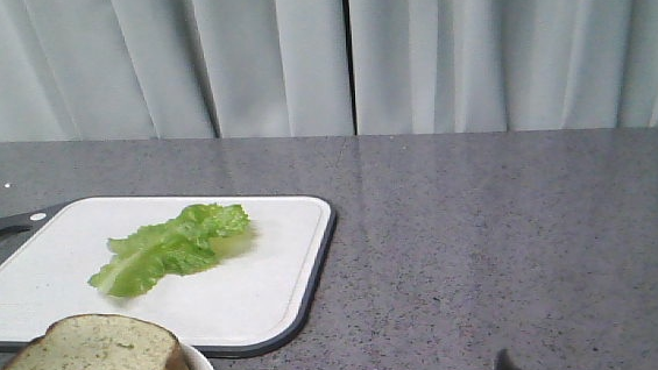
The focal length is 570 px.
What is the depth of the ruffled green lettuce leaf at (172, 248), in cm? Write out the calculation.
True size ≈ 14.9 cm
Edge pixels: (89, 283), (248, 217)
Apparent size = √((248 − 89)² + (283 − 217)²) = 172 px
Depth = focal length × true size ÷ apparent size = 570 × 14.9 ÷ 172 = 49.4 cm
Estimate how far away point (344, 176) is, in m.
0.680
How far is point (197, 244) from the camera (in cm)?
52.0
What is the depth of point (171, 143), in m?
0.797
